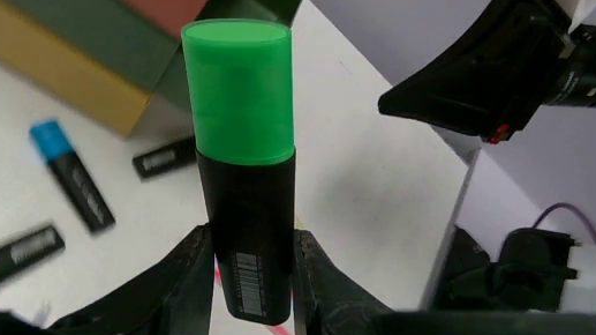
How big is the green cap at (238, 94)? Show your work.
Actual size ~ 3.5 cm
Opposite edges: (236, 20), (240, 164)
Apparent size = sqrt((240 - 236)**2 + (164 - 20)**2) = 144 px
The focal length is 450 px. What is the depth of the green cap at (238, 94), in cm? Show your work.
Distance from the camera = focal length * actual size / apparent size = 450 * 3.5 / 144 = 10.9 cm
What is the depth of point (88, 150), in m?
0.41
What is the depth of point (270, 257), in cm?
14.0
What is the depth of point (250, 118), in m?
0.11
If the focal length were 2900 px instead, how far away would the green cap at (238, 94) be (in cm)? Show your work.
Distance from the camera = focal length * actual size / apparent size = 2900 * 3.5 / 144 = 70.5 cm
